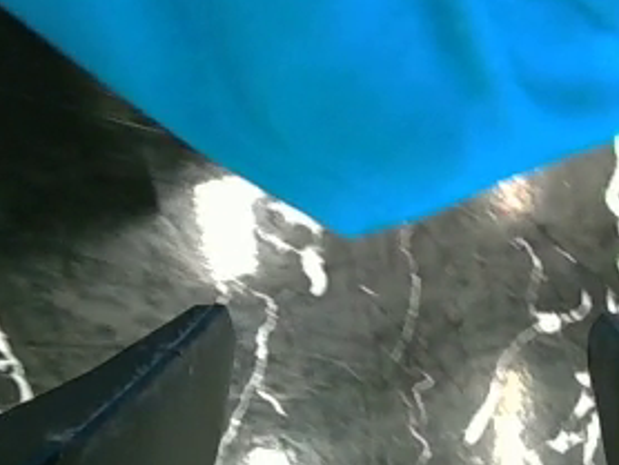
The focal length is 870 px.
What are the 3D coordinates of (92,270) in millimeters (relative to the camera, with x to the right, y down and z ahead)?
(-42, 7, 176)

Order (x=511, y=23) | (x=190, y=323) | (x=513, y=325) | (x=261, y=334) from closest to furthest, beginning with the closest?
(x=190, y=323) < (x=511, y=23) < (x=261, y=334) < (x=513, y=325)

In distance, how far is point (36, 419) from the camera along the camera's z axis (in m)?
0.098

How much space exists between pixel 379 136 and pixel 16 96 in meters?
0.066

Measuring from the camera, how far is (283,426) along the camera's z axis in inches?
8.13

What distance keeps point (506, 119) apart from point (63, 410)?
10.6cm

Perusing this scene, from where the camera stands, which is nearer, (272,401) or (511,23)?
(511,23)

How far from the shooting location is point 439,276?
0.666ft

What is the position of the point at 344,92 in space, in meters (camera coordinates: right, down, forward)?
(0.007, -0.026, 0.163)

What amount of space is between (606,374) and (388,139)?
6.2 cm

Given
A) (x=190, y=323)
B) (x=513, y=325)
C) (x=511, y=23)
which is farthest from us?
(x=513, y=325)

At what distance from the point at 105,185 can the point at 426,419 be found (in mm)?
102

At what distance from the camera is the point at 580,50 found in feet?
0.565

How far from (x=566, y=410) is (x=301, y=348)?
85 millimetres

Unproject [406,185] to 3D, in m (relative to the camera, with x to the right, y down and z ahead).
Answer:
(0.020, -0.010, 0.177)

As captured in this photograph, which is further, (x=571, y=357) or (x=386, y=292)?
(x=571, y=357)

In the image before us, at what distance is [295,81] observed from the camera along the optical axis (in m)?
0.160

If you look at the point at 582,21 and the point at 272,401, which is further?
the point at 272,401

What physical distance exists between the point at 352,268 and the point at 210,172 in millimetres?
40

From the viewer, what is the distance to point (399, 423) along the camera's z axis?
0.715ft

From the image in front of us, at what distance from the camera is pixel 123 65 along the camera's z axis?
154 mm

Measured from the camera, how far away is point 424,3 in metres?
0.160

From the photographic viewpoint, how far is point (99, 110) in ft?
0.536
